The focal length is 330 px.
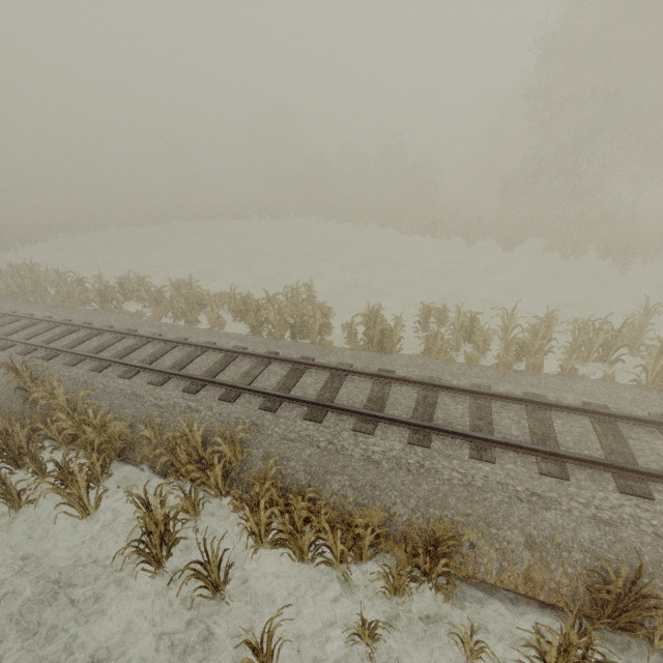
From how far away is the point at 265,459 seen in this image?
7086 millimetres

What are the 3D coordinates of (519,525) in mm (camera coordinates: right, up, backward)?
(3148, -3252, -5551)

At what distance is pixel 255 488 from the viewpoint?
5.33 m

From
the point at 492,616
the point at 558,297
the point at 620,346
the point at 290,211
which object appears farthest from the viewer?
the point at 290,211

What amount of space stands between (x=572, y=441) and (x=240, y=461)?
22.8ft

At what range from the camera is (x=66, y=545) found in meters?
6.61

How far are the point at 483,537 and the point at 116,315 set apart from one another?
15433 mm

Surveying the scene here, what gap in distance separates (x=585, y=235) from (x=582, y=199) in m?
4.61

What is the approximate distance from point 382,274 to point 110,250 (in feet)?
86.4

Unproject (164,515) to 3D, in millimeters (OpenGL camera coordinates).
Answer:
(-3032, -3332, -6008)

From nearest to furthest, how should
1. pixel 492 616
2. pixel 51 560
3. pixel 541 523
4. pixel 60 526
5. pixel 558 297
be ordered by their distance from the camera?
1. pixel 492 616
2. pixel 541 523
3. pixel 51 560
4. pixel 60 526
5. pixel 558 297

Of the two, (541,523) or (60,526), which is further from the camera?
(60,526)

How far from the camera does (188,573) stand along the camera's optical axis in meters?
6.05

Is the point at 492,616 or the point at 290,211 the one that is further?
the point at 290,211

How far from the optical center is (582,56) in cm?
1869

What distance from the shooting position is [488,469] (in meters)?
6.36

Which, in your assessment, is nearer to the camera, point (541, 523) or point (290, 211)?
point (541, 523)

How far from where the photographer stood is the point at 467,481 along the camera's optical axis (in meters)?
6.28

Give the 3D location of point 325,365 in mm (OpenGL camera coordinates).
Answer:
(-162, -956, -9414)
